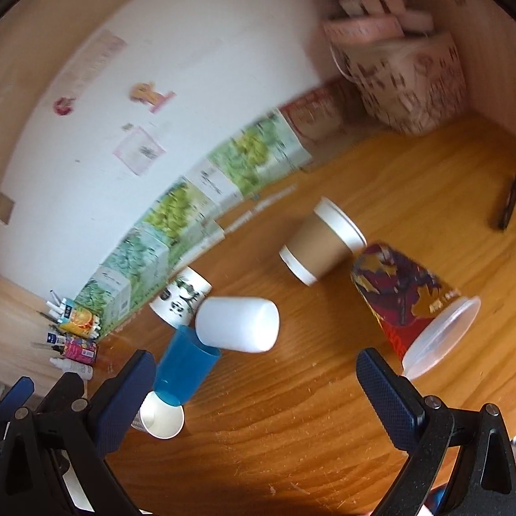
At full length, the white cup @ (245, 325) measures close to 102 mm.
From the image, the width of the brown-sleeved paper cup @ (329, 237) is estimated at 58 mm.
The white cup @ (245, 325) is roughly 61 mm across.
